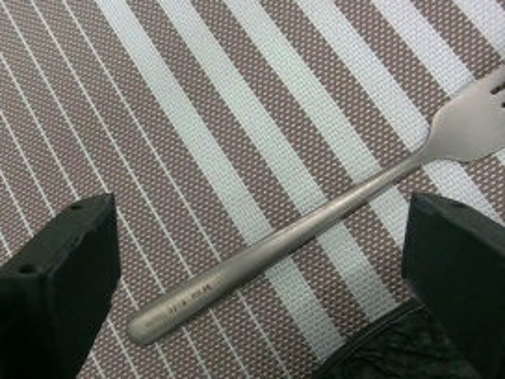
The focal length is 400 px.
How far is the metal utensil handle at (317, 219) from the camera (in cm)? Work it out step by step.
True span ≈ 12.9 cm
Edges: (128, 335), (425, 154)
Span in pixels = √((425 - 128)² + (335 - 154)²) = 348 px
Distance from the camera = focal length · true span / span in pixels = 400 · 12.9 / 348 = 14.8 cm
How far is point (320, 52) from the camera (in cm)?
15.7
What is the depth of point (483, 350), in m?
0.072
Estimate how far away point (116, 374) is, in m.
0.155
